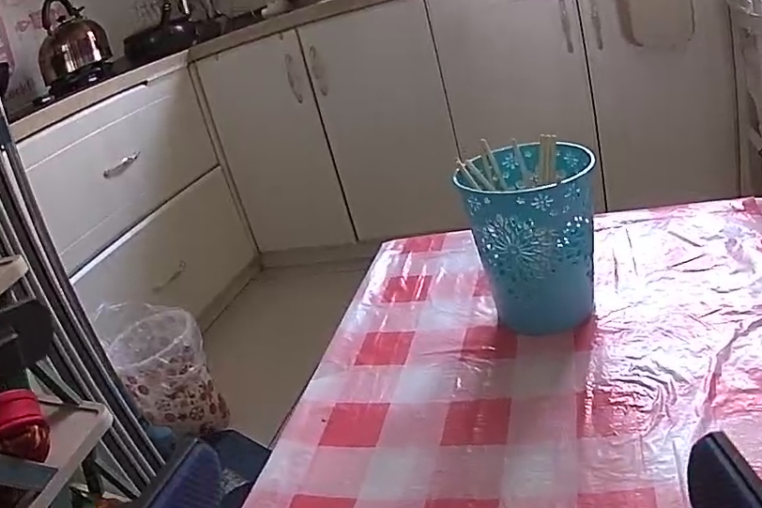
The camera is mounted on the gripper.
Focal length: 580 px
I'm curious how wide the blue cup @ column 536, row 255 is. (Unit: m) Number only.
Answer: 0.108
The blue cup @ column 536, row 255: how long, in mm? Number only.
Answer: 194
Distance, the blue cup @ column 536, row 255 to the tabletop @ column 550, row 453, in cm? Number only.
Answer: 17.4
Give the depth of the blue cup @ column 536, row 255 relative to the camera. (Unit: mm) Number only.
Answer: 505
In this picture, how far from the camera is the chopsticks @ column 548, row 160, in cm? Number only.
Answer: 56.4
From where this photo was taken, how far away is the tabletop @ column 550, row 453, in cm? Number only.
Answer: 42.1
